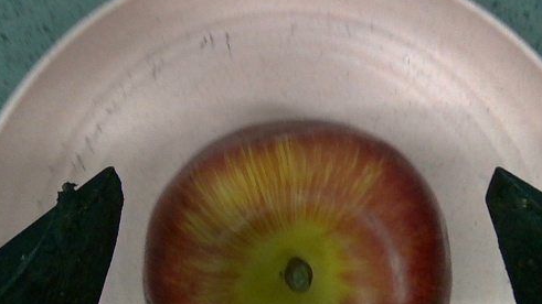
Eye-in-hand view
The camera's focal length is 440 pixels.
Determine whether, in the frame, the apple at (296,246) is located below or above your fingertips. The apple at (296,246) appears below the fingertips in the frame.
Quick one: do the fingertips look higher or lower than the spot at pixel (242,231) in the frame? In the frame, the fingertips appear higher than the spot at pixel (242,231).
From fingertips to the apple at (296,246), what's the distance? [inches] I estimate 0.6in.
